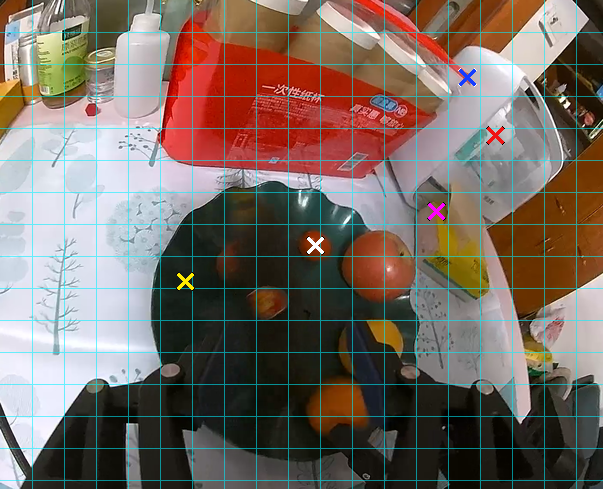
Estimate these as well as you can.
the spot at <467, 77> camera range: 22.5 cm
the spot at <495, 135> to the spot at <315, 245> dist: 38.8 cm
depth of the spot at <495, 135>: 33.6 cm
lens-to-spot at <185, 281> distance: 17.9 cm
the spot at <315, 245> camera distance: 23.7 cm
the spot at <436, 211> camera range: 34.3 cm
